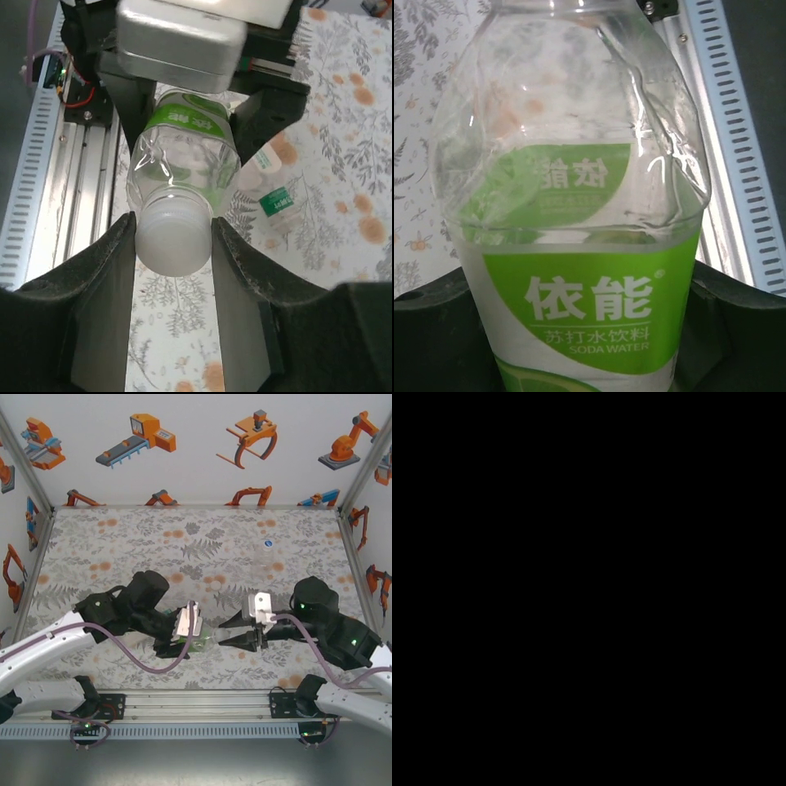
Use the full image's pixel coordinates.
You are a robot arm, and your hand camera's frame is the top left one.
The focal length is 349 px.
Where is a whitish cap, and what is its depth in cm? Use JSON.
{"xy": [172, 242], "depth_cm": 13.9}
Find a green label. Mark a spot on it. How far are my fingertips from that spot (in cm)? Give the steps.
Where the fingertips would meet: at (174, 223), depth ~ 14.9 cm
Green label: at (279, 202), depth ~ 46.0 cm
Forward = object depth - fingertip depth = 46.0 - 14.9 = 31.1 cm
Right of the fingertips ~ 13.4 cm
Down from the fingertips ~ 1.2 cm
Distance = sqrt(forward**2 + right**2 + down**2) = sqrt(31.1**2 + 13.4**2 + 1.2**2) = 33.9 cm
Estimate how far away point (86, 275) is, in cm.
8.2
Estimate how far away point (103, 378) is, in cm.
8.1
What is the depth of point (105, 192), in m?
0.477
